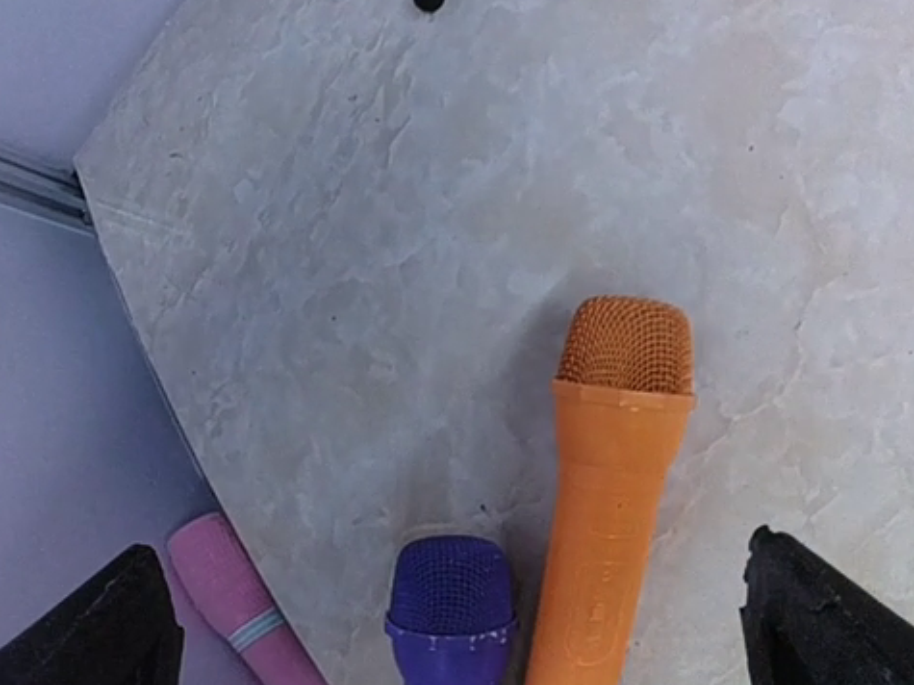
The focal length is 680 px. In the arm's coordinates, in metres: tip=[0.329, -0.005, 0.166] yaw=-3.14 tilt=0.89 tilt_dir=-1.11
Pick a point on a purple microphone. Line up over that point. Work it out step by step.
Purple microphone: at (451, 624)
Going straight down, the gripper lands at: (649, 513)
Gap right in the image ≈ -0.066 m
Gap up in the image ≈ -0.037 m
Image right, in the arm's axes = (cos(yaw), sin(yaw)) = (cos(-3.14), sin(-3.14)) = (-1.000, -0.002)
Image up, in the arm's axes = (-sin(yaw), cos(yaw)) = (0.002, -1.000)
Move = gap right × image right + gap up × image up = -0.066 × (-1.000, -0.002) + (-0.037) × (0.002, -1.000) = (0.066, 0.037) m
Target = tip + move = (0.329, -0.005) + (0.066, 0.037) = (0.395, 0.032) m
Distance to move = √(0.066² + 0.037²) = 0.076 m
Lined up before the move (within 0.02 m)? 0.076 ≥ 0.02, so no
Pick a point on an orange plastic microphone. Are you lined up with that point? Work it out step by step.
Orange plastic microphone: at (626, 401)
Going straight down, the gripper lands at: (649, 513)
Gap right in the image ≈ -0.002 m
Gap up in the image ≈ 0.036 m
Image right, in the arm's axes = (cos(yaw), sin(yaw)) = (cos(-3.14), sin(-3.14)) = (-1.000, -0.002)
Image up, in the arm's axes = (-sin(yaw), cos(yaw)) = (0.002, -1.000)
Move = gap right × image right + gap up × image up = -0.002 × (-1.000, -0.002) + 0.036 × (0.002, -1.000) = (0.002, -0.036) m
Target = tip + move = (0.329, -0.005) + (0.002, -0.036) = (0.331, -0.041) m
Distance to move = √(0.002² + (-0.036)²) = 0.036 m
Lined up (within 0.02 m)? 0.036 ≥ 0.02, so no
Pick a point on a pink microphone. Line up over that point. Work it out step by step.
Pink microphone: at (220, 576)
Going straight down, the gripper lands at: (649, 513)
Gap right in the image ≈ -0.215 m
Gap up in the image ≈ -0.041 m
Image right, in the arm's axes = (cos(yaw), sin(yaw)) = (cos(-3.14), sin(-3.14)) = (-1.000, -0.002)
Image up, in the arm's axes = (-sin(yaw), cos(yaw)) = (0.002, -1.000)
Move = gap right × image right + gap up × image up = -0.215 × (-1.000, -0.002) + (-0.041) × (0.002, -1.000) = (0.215, 0.041) m
Target = tip + move = (0.329, -0.005) + (0.215, 0.041) = (0.544, 0.036) m
Distance to move = √(0.215² + 0.041²) = 0.219 m
Lined up before the move (within 0.02 m)? 0.219 ≥ 0.02, so no
